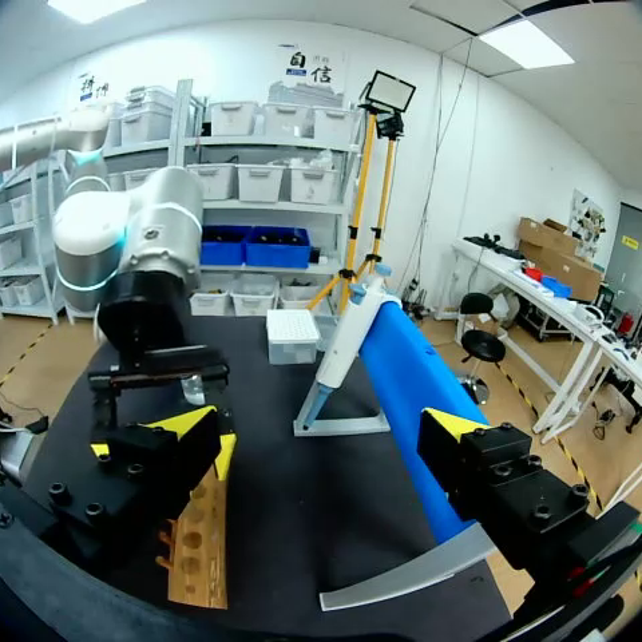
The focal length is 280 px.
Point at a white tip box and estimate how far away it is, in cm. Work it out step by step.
Location: (292, 335)
Opposite edges: (268, 338), (320, 335)
Size in pixels = √((320 − 268)² + (338 − 335)²) = 52 px
Actual size ≈ 10.8 cm
Distance from the camera = focal length × actual size / size in pixels = 280 × 10.8 / 52 = 58.2 cm
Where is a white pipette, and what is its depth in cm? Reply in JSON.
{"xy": [347, 337], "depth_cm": 28.7}
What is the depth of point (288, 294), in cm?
214.4
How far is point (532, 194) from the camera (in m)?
2.381
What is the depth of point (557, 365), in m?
1.994
